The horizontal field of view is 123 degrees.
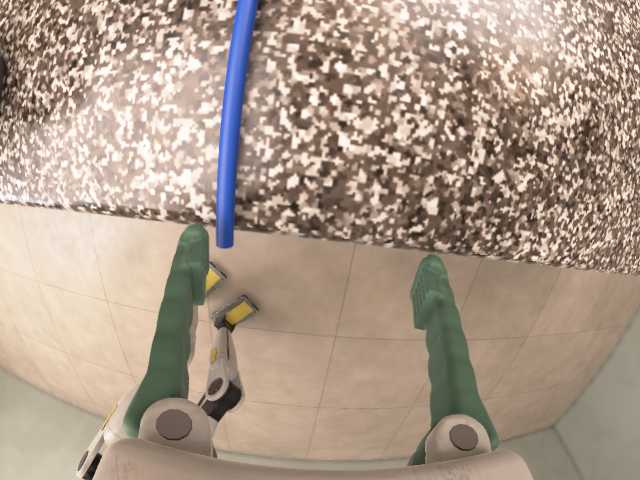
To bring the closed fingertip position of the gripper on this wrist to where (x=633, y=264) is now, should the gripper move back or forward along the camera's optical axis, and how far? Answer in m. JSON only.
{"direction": "forward", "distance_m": 0.042}

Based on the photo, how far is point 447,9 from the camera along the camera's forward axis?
0.440 ft

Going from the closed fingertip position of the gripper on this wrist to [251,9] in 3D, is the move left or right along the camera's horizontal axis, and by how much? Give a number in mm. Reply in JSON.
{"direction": "left", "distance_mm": 34}

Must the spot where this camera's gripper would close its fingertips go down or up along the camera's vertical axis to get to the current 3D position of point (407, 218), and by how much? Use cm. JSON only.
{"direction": "up", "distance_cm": 2.8}

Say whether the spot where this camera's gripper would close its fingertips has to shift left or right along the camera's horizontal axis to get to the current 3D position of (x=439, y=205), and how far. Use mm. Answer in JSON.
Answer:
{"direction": "right", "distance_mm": 83}

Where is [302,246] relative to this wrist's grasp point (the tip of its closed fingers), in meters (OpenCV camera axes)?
(-0.065, 0.012, 0.989)

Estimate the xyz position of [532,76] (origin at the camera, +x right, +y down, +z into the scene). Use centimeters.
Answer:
(14.8, -11.4, 14.9)

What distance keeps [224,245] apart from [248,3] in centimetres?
14.6

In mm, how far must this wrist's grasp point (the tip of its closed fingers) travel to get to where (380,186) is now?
62

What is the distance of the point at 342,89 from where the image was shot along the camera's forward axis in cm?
15.7

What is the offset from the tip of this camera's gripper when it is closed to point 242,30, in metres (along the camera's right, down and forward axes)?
(-0.039, -0.128, -0.046)

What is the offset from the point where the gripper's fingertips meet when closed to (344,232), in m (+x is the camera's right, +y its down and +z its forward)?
(0.019, -0.019, 0.017)

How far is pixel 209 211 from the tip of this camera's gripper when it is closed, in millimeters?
76

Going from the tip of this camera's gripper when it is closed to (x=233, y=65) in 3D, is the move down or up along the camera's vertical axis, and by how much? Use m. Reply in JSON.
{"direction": "up", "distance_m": 0.109}

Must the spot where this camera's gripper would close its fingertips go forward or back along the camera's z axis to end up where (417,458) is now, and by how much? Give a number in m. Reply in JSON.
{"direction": "back", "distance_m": 0.107}

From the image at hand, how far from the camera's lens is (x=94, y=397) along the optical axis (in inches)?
65.07

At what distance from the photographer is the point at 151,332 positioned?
1344 mm

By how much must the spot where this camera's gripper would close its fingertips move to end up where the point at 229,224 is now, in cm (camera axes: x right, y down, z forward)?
(-5.2, -2.3, 0.2)
